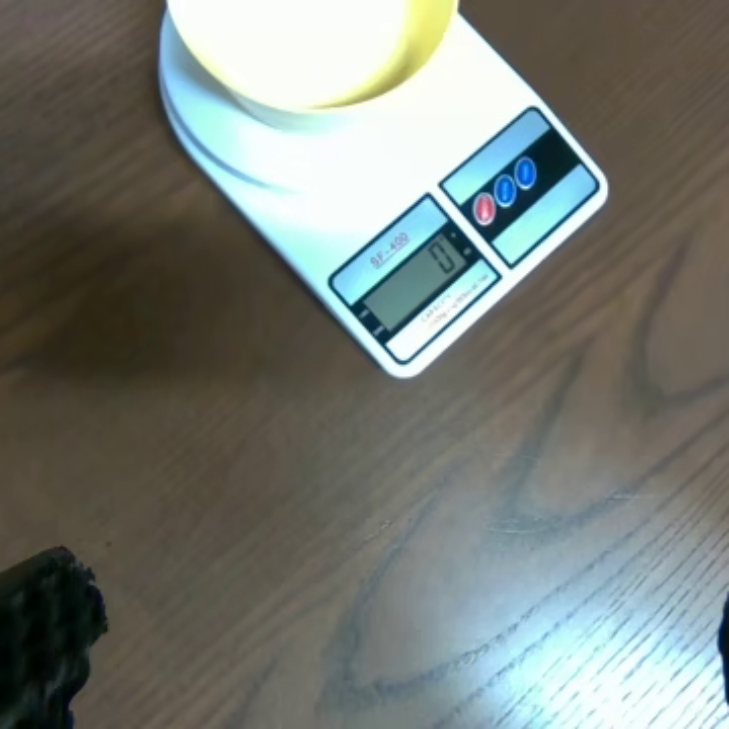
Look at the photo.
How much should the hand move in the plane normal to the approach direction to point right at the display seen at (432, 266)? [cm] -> 0.8 cm right, then 2.6 cm down
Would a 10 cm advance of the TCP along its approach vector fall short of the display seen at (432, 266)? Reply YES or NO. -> YES
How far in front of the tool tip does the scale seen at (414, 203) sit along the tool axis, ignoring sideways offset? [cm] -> 25.1 cm
